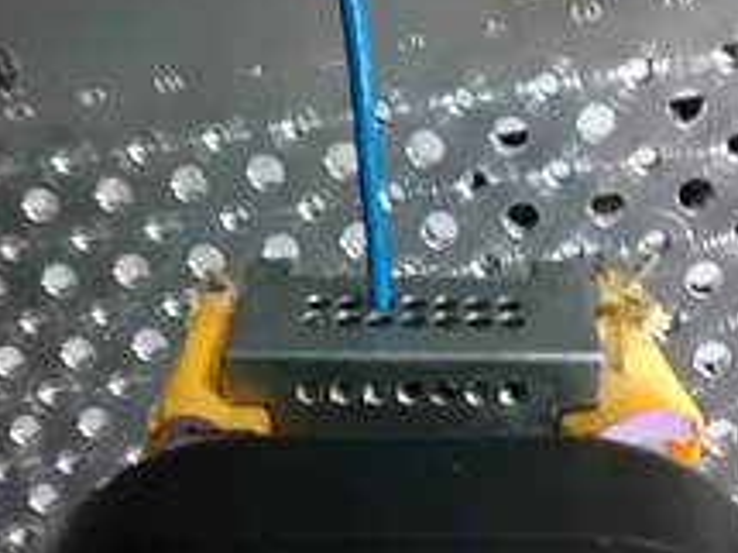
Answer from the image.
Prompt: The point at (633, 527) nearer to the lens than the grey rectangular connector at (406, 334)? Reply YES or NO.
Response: YES.

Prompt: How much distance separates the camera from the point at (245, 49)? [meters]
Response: Approx. 0.246m.

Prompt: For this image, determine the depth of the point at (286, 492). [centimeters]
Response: Approx. 8.2cm.

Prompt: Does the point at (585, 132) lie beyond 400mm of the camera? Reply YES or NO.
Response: NO.

